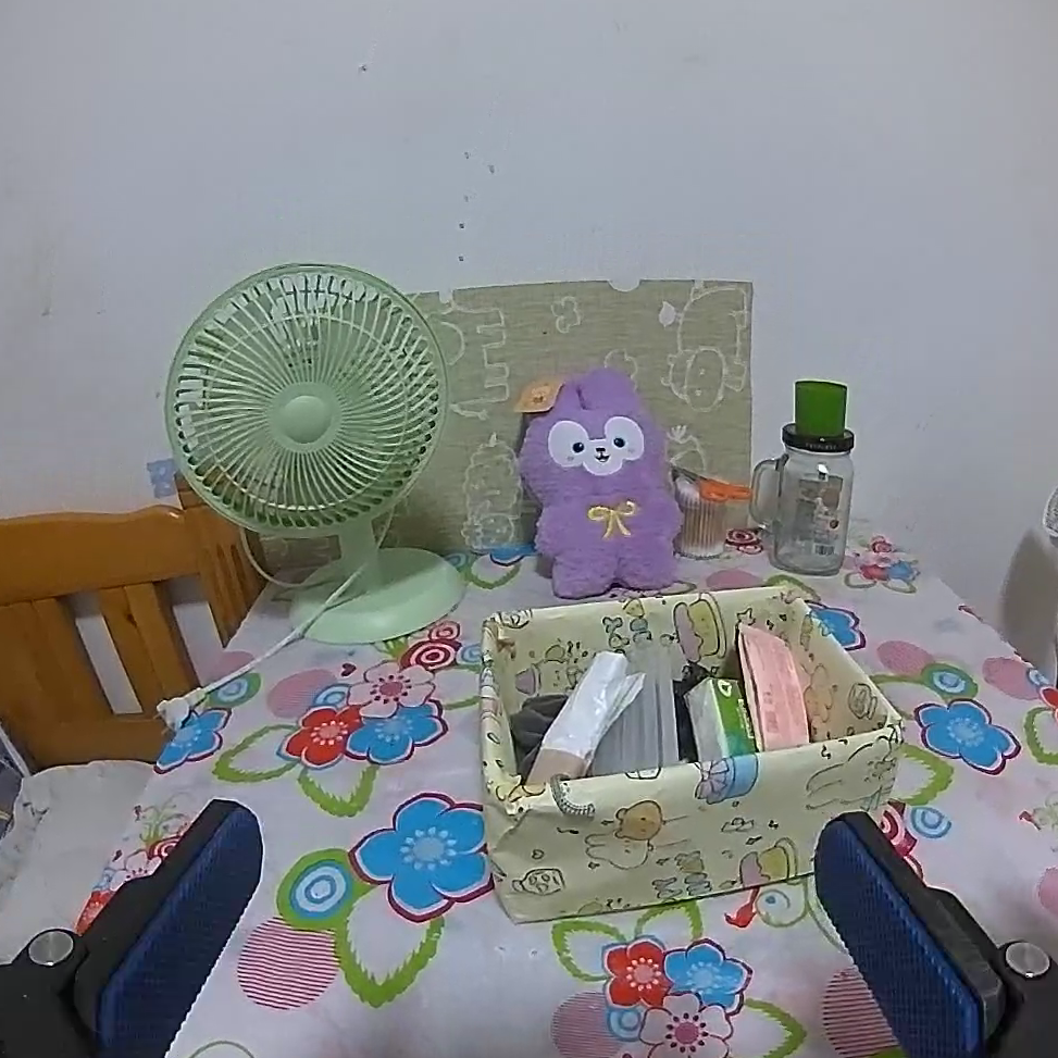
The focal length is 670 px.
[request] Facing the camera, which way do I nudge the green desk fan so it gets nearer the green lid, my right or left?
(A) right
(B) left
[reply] B
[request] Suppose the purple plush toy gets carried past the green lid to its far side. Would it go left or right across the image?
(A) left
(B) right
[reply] B
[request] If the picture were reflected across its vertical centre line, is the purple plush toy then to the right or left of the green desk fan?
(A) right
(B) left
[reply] B
